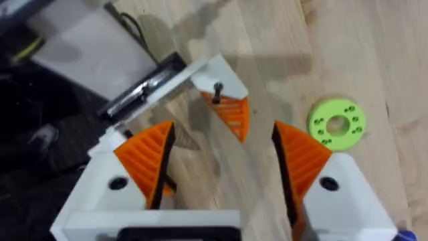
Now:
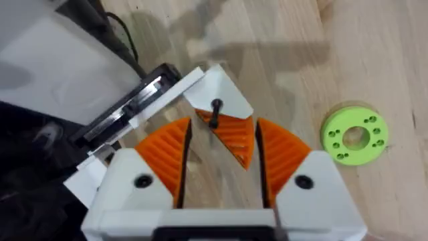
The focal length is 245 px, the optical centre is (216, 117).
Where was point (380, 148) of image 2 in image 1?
[359, 135]
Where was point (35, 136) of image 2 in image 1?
[30, 139]
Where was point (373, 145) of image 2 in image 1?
[353, 132]
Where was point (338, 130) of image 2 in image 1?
[322, 119]
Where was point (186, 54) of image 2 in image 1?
[188, 52]
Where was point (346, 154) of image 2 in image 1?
[330, 140]
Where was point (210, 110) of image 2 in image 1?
[213, 91]
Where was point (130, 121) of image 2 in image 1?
[147, 99]
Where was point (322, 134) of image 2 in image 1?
[308, 123]
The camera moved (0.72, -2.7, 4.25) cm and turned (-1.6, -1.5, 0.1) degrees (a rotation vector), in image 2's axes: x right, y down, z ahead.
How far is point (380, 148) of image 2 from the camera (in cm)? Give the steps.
Same point in image 1: (359, 135)
Lens distortion: small
With the camera's turn undone = (359, 135) rotated by (1.6, 1.5, -0.1) degrees = (368, 128)
Disparity in y = 128 - 148 = -20 px
Pixels from centre = 128 - 117 = 11 px
Depth = (focal length * move down - pixels from centre * move ahead) / disparity = (245 * (-2.7) - 11 * 4.25) / (-20) = (-661.5 - 46.75) / (-20) = -708.25 / (-20) = 35.4 cm
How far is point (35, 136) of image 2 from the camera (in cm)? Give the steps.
Same point in image 1: (30, 139)
Lens distortion: small
With the camera's turn undone = (30, 139) rotated by (1.6, 1.5, -0.1) degrees = (40, 132)
Disparity in x = 40 - 35 = 5 px, too small to triangulate
Depth: about 154.5 cm
